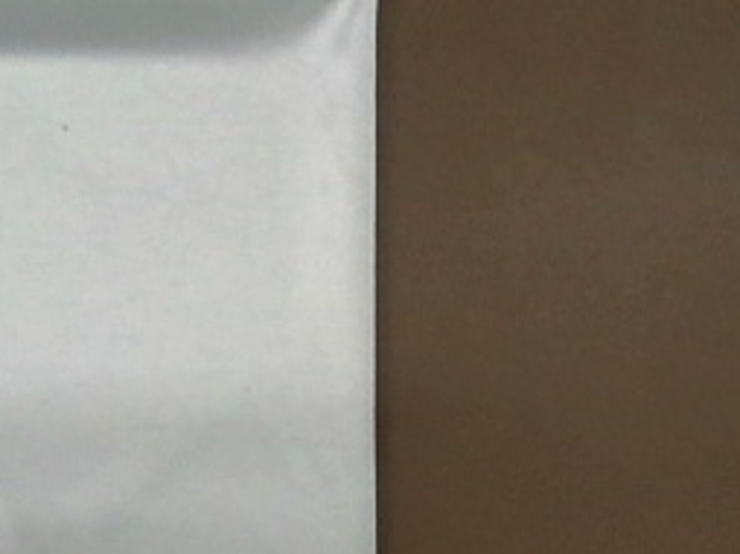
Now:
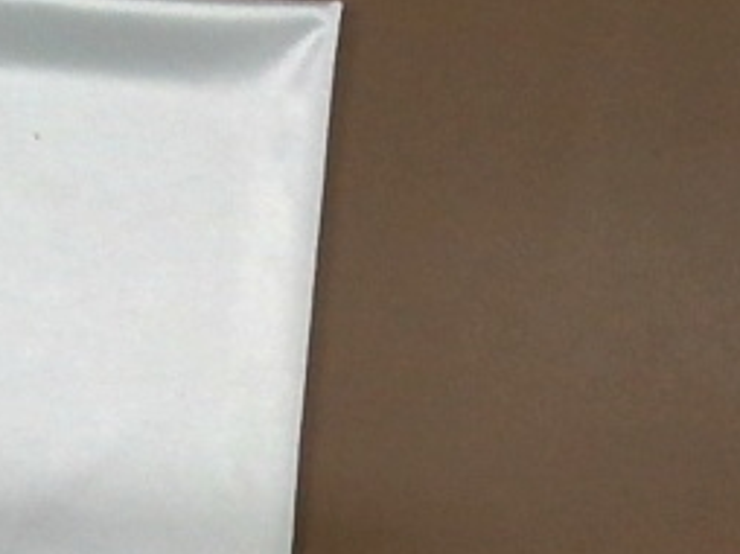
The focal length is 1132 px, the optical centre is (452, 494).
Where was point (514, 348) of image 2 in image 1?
[590, 310]
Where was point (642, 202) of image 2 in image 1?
[715, 143]
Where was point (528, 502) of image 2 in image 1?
[617, 470]
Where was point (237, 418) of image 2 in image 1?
[307, 409]
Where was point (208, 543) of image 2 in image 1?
[289, 540]
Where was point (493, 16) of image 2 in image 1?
out of view
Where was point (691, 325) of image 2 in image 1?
out of view
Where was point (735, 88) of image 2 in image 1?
out of view
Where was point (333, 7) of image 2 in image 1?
out of view
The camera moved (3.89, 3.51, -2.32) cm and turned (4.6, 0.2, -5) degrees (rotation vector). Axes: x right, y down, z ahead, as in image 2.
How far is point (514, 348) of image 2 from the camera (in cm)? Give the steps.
In image 1: (590, 310)
Lens distortion: small
Without the rotation = (590, 310) rotated by (-4.6, -0.2, 5) degrees = (596, 415)
Disparity in x = 596 - 514 = 82 px
Pixels from centre = 596 - 452 = 144 px
Depth = (focal length · move right - pixels from centre · move ahead) / disparity = (1132 · 3.89 - 144 · (-2.32)) / 82 = (4403.48 - (-334.08)) / 82 = 4737.56 / 82 = 57.8 cm
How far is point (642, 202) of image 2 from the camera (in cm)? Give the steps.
In image 1: (715, 143)
Lens distortion: small
Without the rotation = (715, 143) rotated by (-4.6, -0.2, 5) degrees = (731, 264)
Disparity in x = 731 - 642 = 89 px
Pixels from centre = 731 - 452 = 279 px
Depth = (focal length · move right - pixels from centre · move ahead) / disparity = (1132 · 3.89 - 279 · (-2.32)) / 89 = (4403.48 - (-647.28)) / 89 = 5050.76 / 89 = 56.8 cm
